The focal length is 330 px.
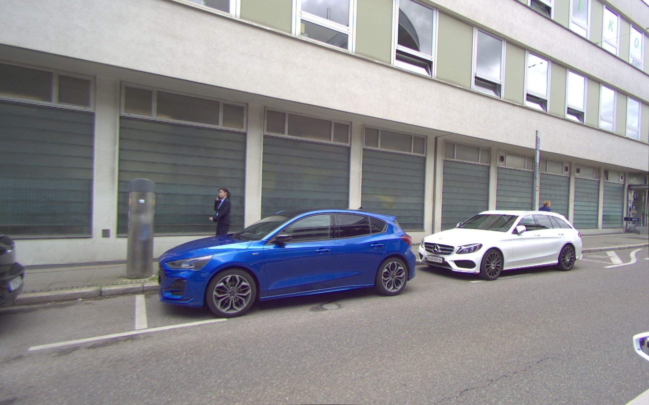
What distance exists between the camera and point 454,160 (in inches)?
521

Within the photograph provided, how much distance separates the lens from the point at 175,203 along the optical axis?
26.8ft

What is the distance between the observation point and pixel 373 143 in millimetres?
11196

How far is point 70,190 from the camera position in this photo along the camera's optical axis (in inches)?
282

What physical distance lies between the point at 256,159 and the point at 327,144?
2.40 metres

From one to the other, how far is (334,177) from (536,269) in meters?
5.93

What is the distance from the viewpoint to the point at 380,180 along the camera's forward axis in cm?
1139

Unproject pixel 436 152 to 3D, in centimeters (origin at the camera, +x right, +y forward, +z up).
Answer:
(417, 1265, 192)

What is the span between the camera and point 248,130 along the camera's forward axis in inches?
353

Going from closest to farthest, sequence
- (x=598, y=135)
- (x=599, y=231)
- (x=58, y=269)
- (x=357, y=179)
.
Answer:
(x=58, y=269), (x=357, y=179), (x=598, y=135), (x=599, y=231)

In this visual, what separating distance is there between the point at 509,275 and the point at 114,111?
9.44 metres

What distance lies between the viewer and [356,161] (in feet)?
35.3

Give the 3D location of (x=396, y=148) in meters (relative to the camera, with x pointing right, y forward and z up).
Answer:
(2.46, 11.75, 1.92)

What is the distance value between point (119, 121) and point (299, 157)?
4.51m

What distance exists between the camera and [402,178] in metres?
11.9

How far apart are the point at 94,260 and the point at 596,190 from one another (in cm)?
2417

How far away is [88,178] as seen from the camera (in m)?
7.28

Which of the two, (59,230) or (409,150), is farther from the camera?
(409,150)

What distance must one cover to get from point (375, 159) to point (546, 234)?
528 cm

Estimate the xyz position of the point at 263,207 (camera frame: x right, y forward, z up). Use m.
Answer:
(-1.81, 9.50, -0.07)

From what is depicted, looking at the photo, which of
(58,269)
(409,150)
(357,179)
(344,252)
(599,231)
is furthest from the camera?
(599,231)

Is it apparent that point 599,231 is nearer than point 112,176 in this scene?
No

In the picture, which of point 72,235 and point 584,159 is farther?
point 584,159
